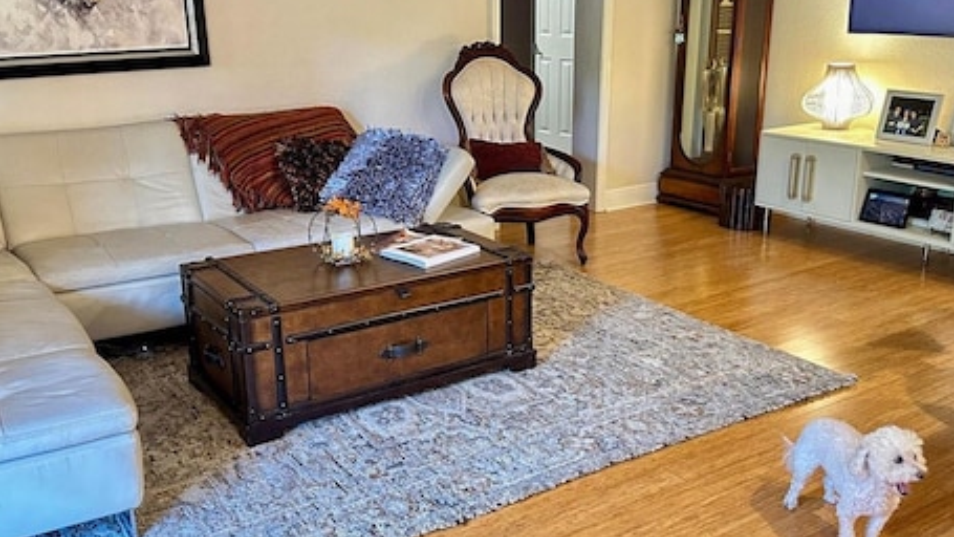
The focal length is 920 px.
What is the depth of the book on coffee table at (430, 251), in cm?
322.7
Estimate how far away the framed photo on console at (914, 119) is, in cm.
475.4
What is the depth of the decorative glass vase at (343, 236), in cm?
312.1
